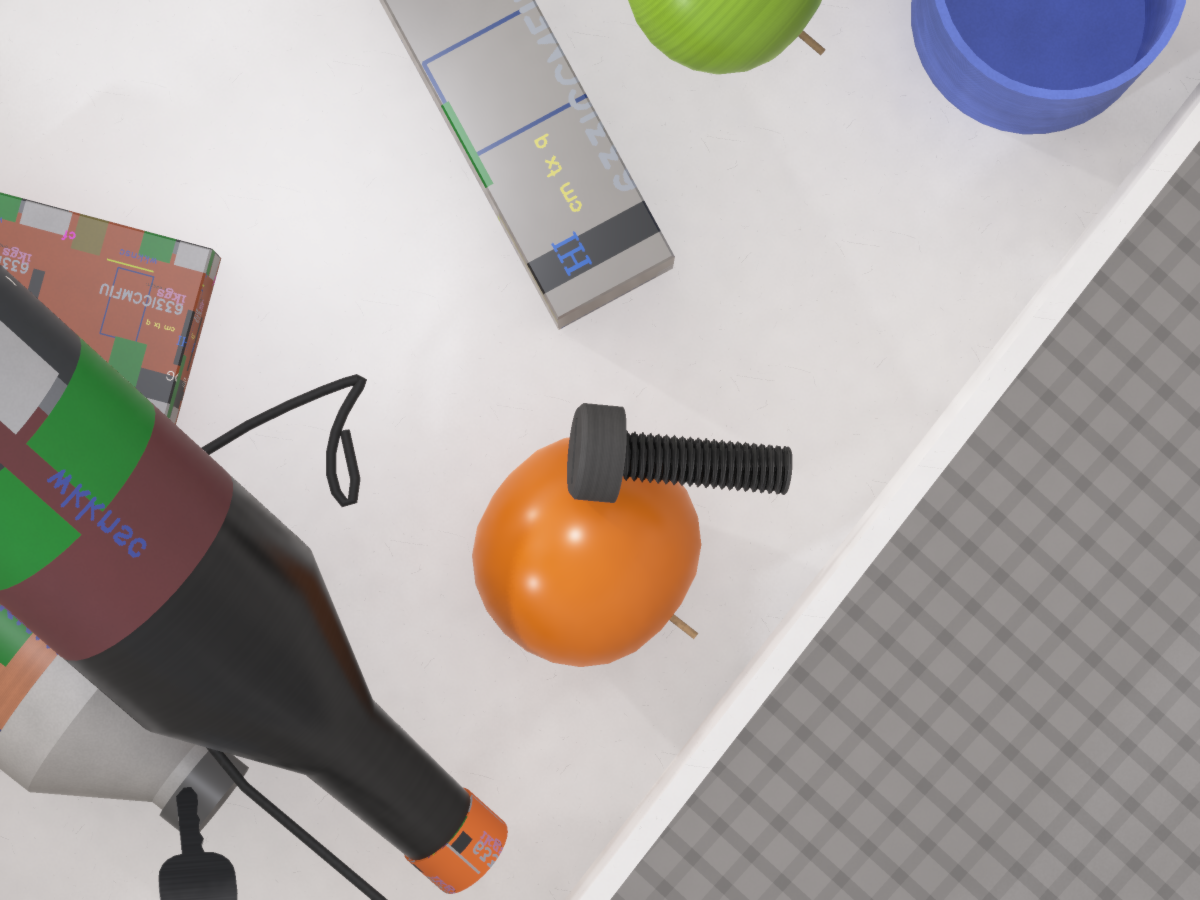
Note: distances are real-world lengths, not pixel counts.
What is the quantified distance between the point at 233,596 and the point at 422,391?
6.05 inches

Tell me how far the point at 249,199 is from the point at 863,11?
0.709 feet

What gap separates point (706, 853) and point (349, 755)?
0.472 ft

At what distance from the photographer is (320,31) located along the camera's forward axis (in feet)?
4.174

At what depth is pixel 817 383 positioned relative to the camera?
1.266 meters

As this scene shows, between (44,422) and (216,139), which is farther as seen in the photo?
(216,139)

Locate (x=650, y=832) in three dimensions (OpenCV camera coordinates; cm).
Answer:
(1.5, 11.6, 114.1)

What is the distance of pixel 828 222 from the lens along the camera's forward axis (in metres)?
1.269

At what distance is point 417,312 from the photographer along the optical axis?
4.157ft

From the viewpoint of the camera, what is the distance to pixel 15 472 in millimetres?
1102

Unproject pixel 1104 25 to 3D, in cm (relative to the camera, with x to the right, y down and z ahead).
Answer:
(16.9, -14.3, 126.8)

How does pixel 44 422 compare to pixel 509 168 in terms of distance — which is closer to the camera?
pixel 44 422

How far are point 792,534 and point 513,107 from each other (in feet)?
0.560

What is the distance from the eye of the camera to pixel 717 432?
1.265 m

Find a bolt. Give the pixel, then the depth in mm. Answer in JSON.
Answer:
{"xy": [663, 459], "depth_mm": 1179}

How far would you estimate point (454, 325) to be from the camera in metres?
1.267

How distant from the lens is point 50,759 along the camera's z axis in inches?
47.09

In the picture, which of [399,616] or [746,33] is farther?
[399,616]
